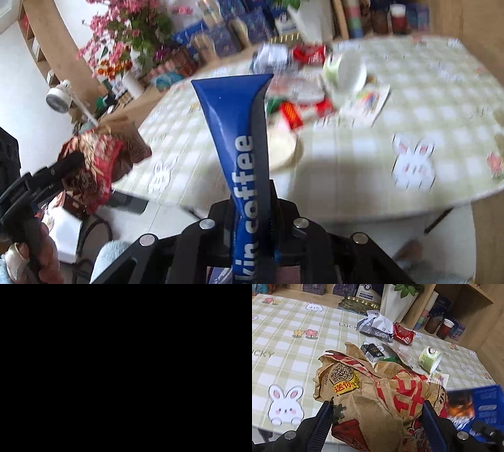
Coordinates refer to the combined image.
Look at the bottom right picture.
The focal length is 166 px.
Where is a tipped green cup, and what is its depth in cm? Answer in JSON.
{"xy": [429, 357], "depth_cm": 49.8}
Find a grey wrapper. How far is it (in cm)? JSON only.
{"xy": [377, 326], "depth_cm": 54.9}
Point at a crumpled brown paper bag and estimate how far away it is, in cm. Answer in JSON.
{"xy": [377, 396], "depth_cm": 10.5}
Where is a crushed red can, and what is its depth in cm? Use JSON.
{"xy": [404, 335], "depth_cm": 61.1}
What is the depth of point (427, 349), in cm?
51.4
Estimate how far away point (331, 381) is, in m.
0.121
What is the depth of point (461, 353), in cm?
80.6
